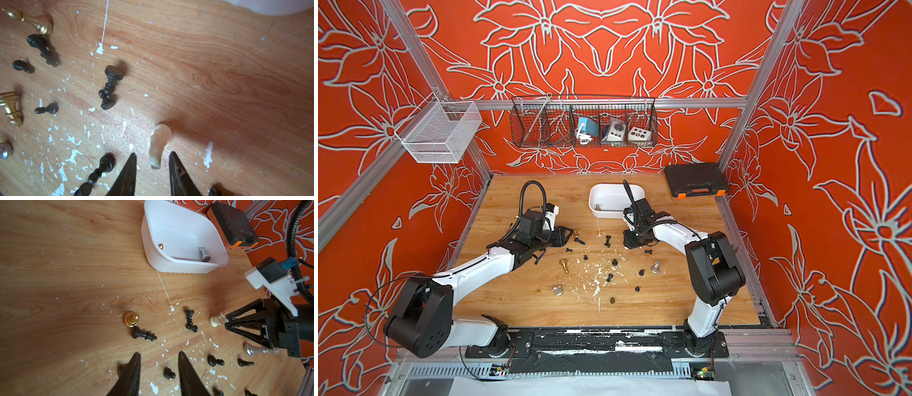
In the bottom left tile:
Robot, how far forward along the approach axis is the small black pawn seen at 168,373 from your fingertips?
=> around 2.0 in
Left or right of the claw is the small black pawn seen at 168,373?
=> right
